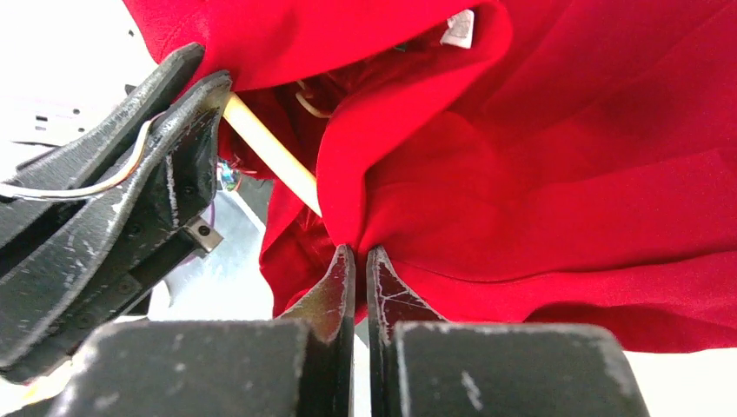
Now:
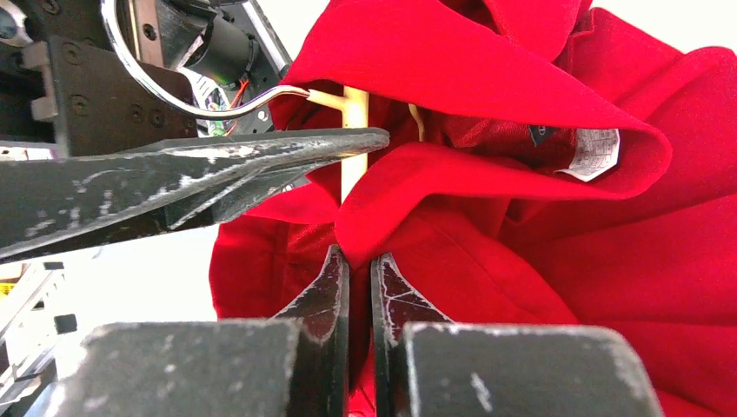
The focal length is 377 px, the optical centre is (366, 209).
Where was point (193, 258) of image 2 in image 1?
[243, 287]
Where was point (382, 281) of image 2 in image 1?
on the gripper
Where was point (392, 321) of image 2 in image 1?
on the gripper
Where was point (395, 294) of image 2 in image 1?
on the gripper
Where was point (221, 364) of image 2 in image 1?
on the gripper
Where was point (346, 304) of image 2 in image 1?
on the gripper
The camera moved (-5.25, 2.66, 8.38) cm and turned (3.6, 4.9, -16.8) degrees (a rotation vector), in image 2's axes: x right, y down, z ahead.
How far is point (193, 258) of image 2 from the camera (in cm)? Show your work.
Same point in image 1: (243, 287)
Lens distortion: small
With the camera's turn undone = (243, 287) rotated by (-3.6, -4.9, 16.8) degrees = (183, 269)
Parallax in y = 269 − 258 = 11 px
Pixels from centre = 269 − 209 = 60 px
Depth = (focal length × move down − pixels from centre × move ahead) / parallax = (377 × 2.66 − 60 × 8.38) / 11 = (1002.82 − 502.8) / 11 = 500.02 / 11 = 45.5 cm
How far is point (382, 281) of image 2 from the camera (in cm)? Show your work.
Same point in image 1: it moves with the camera, so can't triangulate
Estimated depth ≈ 10.2 cm
